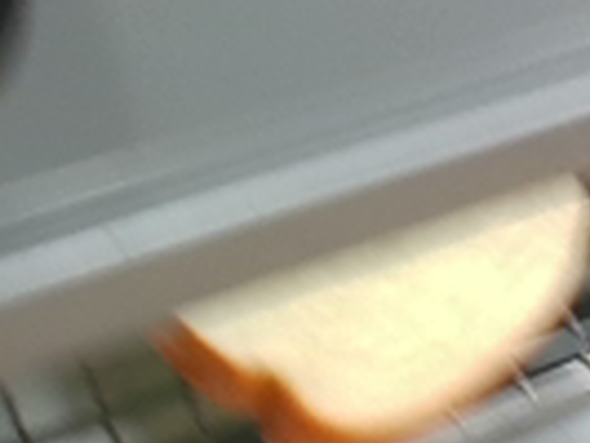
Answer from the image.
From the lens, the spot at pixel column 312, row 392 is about 27.1 centimetres away.
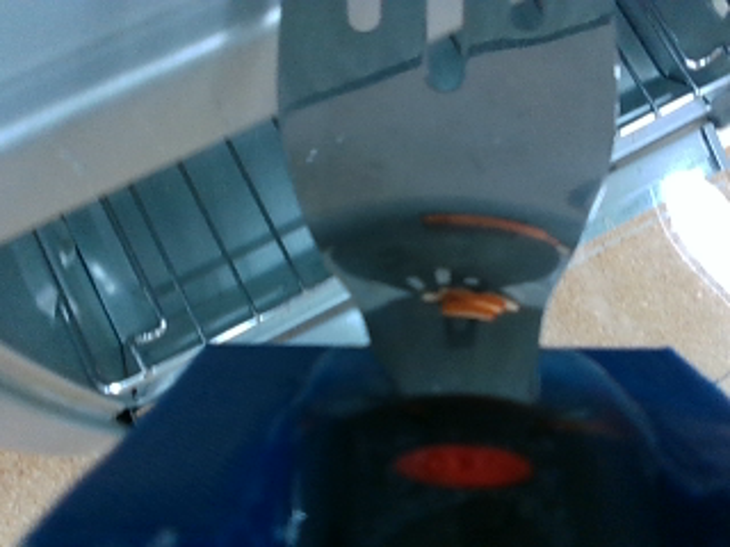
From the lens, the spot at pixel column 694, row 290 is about 38.4 centimetres away.
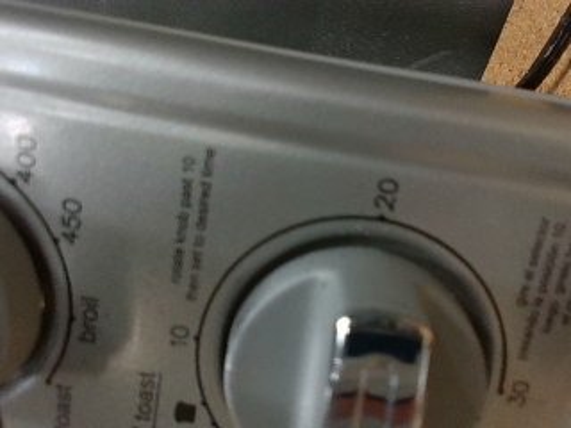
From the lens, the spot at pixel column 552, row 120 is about 7.1 centimetres away.
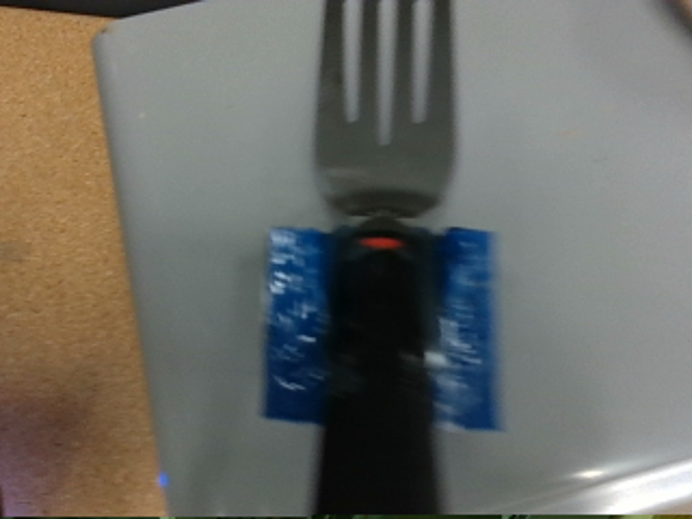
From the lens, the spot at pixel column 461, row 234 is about 13.9 centimetres away.
